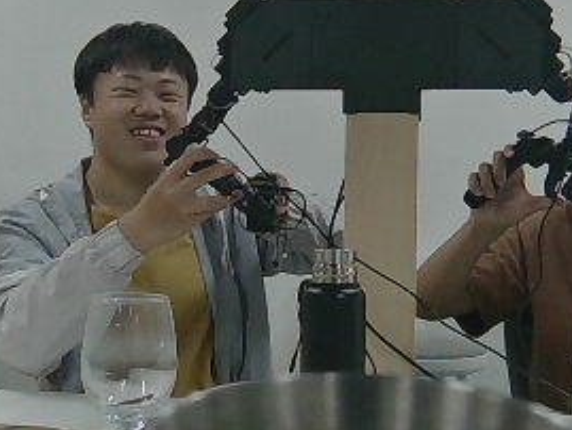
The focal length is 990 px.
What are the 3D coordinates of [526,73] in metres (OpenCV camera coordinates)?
(0.303, -0.178, 1.259)

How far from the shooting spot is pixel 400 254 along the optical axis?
4.190 ft

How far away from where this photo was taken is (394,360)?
127.0 centimetres

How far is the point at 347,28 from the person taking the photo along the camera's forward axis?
1.280 metres

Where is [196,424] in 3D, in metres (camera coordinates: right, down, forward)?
(-0.027, 0.064, 0.299)

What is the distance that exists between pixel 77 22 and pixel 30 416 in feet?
5.366

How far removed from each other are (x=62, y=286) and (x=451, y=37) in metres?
0.600

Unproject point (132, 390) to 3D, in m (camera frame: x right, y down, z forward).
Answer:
(-0.120, 0.137, 0.768)

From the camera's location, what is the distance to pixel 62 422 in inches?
47.92

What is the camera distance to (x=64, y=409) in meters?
1.299

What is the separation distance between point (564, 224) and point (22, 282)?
2.907 ft

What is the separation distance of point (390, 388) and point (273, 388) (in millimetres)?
39

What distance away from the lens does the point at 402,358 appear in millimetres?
1272

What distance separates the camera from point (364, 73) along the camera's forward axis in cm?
128.1

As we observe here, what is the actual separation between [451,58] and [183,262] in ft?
1.949

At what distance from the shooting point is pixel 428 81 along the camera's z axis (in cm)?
127.1

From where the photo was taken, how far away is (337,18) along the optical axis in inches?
50.44

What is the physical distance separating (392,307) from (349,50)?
13.24 inches
